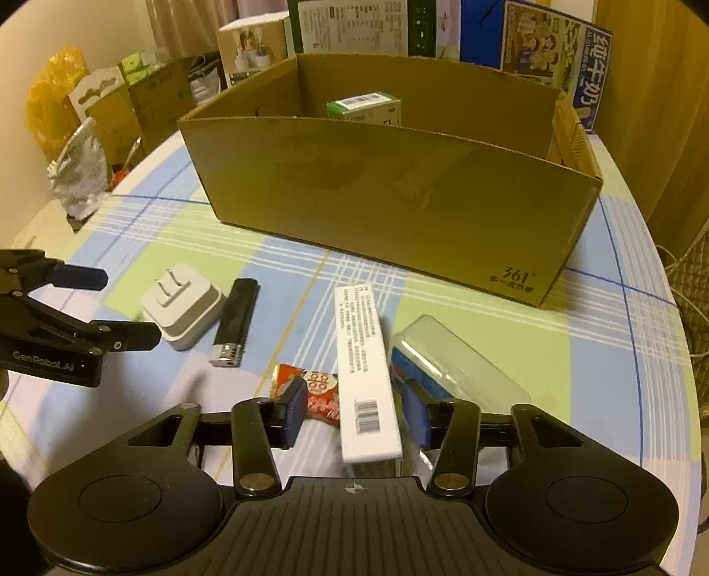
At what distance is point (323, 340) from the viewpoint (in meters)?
0.249

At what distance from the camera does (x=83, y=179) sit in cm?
82.8

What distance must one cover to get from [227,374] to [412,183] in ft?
0.627

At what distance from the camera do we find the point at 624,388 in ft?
0.652

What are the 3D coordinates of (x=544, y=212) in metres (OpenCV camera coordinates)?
(0.122, -0.060, 0.180)

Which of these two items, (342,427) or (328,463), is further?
(328,463)

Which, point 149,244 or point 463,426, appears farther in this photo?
point 149,244

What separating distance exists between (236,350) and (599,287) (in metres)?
0.334

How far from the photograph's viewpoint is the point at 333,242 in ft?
0.964

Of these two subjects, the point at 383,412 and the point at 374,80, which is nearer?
the point at 383,412

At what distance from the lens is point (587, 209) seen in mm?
163

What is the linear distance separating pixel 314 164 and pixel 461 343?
6.33 inches

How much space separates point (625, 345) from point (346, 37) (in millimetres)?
489

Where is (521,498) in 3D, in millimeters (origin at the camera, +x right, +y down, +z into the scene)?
(31, 36, 49)

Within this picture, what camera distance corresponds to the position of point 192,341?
0.824ft

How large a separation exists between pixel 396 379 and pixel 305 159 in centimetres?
16.7

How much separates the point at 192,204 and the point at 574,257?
1.458ft

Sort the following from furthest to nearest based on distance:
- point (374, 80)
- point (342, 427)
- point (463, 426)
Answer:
1. point (374, 80)
2. point (342, 427)
3. point (463, 426)

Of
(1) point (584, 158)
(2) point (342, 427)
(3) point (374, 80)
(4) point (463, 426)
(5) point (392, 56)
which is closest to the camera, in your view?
(4) point (463, 426)

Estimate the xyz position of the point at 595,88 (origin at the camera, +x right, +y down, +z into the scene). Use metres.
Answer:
(0.430, -0.386, 0.372)

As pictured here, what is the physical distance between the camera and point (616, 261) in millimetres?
277

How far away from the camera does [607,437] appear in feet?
0.588

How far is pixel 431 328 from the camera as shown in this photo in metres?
0.185
